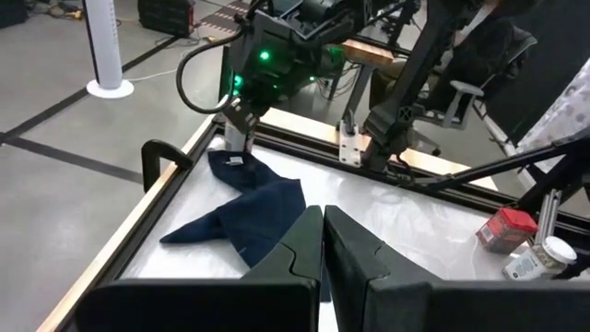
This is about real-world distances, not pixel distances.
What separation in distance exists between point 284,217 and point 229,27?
12.624ft

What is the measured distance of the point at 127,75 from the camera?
7.783 feet

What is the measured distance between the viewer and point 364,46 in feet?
5.105

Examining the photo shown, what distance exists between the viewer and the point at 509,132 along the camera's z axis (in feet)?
10.375

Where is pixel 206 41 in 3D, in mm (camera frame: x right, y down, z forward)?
(-992, -1407, 3273)

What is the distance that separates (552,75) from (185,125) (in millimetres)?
3284

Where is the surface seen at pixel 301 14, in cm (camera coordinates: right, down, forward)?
(0.6, -20.3, 39.1)

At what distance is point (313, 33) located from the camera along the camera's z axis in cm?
36.2

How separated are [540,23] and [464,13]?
3.475m

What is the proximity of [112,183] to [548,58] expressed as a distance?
3.758 m

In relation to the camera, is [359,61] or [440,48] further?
[359,61]

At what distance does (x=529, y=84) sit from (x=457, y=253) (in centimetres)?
331.2

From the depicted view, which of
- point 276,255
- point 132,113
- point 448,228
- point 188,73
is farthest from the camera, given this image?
point 188,73

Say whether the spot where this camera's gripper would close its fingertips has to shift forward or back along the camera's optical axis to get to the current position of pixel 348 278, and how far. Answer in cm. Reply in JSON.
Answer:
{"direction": "back", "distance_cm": 3.7}

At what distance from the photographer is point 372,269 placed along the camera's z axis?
0.203ft

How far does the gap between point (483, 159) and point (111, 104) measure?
3.154 m

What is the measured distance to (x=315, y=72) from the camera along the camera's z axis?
0.399 meters

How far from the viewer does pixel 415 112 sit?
58.8 centimetres

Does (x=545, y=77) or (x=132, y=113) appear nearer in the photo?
(x=132, y=113)

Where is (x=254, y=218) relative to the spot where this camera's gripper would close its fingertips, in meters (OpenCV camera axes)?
(-0.073, 0.055, 0.339)

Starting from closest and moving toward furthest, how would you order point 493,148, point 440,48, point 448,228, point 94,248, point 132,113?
point 440,48
point 448,228
point 94,248
point 132,113
point 493,148

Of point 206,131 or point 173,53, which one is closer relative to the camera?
point 206,131

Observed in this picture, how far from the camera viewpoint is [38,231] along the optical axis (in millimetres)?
1236

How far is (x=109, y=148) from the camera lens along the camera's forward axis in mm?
1700

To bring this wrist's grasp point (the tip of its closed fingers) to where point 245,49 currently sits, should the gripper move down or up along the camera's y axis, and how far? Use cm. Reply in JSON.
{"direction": "up", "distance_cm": 16.8}

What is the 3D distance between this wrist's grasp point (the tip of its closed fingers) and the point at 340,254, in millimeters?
31

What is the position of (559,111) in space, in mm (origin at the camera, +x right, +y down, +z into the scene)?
(2243, -493, 2527)
